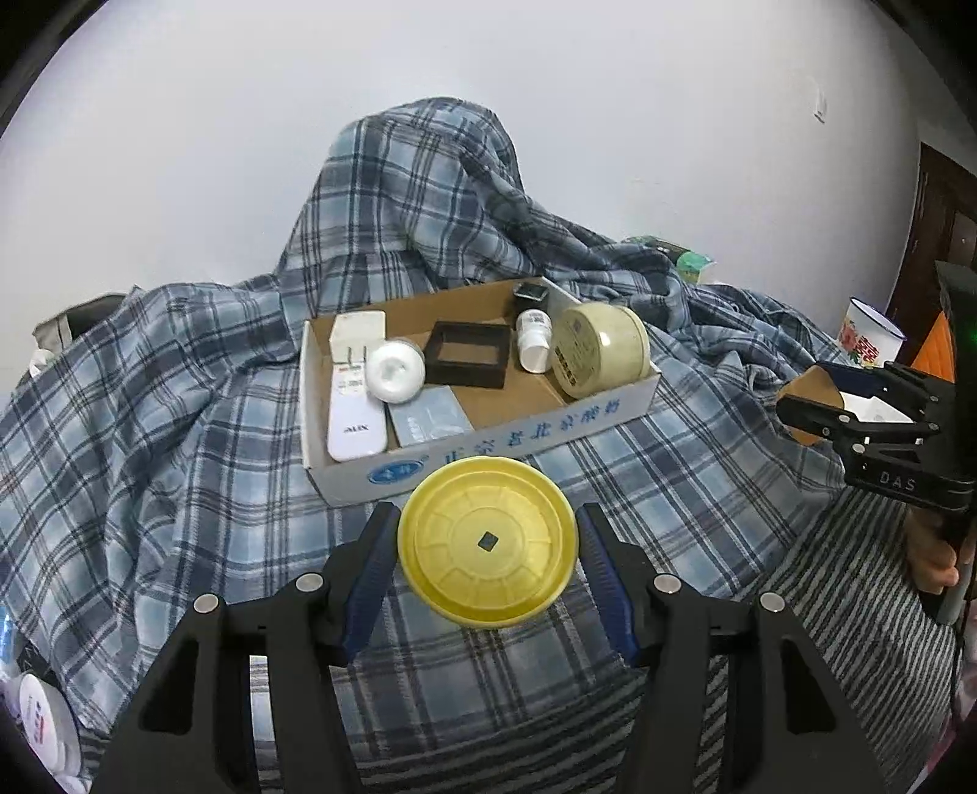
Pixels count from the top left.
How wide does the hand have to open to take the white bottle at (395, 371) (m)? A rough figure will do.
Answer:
Just about 0.04 meters.
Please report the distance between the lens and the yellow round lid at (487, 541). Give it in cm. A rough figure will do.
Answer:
I'd say 12 centimeters.
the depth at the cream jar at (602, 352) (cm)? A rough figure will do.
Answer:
It's roughly 23 centimeters from the lens.
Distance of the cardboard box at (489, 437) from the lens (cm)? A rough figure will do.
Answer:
The camera is 21 centimeters from the cardboard box at (489, 437).
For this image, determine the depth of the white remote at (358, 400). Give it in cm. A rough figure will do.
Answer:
Its depth is about 26 centimeters.
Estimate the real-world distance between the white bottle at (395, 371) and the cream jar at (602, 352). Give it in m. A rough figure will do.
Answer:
0.13 meters
